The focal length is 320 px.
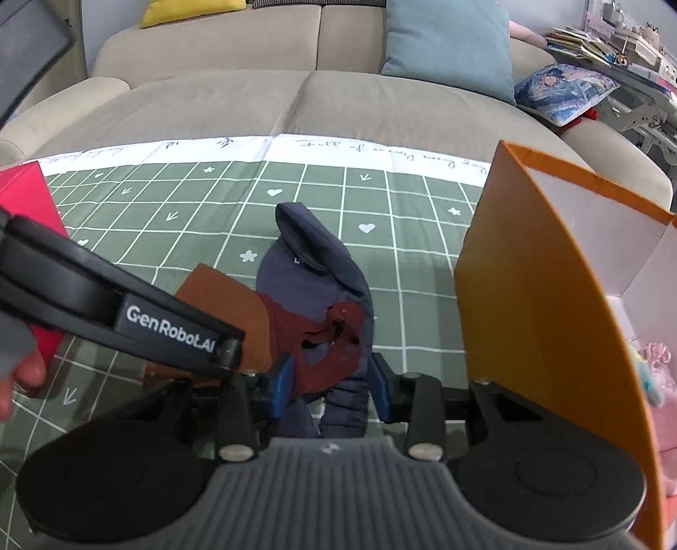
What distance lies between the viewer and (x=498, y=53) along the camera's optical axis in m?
0.77

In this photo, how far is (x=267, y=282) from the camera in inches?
8.82

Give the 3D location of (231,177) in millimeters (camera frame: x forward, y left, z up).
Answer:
(337, 120, 110)

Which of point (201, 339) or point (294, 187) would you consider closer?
point (201, 339)

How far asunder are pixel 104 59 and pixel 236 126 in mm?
1124

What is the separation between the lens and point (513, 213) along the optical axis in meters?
0.15

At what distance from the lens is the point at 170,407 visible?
7.2 cm

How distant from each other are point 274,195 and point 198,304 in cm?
15.7

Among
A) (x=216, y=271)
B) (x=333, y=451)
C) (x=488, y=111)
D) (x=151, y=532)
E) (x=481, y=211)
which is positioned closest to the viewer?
(x=151, y=532)

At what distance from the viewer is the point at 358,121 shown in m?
0.50

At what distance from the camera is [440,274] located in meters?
0.24

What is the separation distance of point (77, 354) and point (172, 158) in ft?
1.01

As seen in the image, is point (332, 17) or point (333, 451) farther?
point (332, 17)

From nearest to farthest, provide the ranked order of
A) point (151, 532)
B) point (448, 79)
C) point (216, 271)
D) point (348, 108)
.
point (151, 532) < point (216, 271) < point (348, 108) < point (448, 79)

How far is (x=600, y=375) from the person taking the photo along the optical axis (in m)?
0.07

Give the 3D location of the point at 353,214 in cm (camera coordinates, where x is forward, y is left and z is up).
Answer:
(29.3, -1.4, 5.6)

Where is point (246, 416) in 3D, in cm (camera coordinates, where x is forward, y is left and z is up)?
(7.5, 2.4, -3.6)

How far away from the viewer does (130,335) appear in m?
0.07

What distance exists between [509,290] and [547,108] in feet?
3.06

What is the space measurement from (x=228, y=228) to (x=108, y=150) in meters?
0.38

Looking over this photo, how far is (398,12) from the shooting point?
30.04 inches

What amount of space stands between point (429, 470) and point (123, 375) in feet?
0.62

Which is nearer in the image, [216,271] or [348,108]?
[216,271]
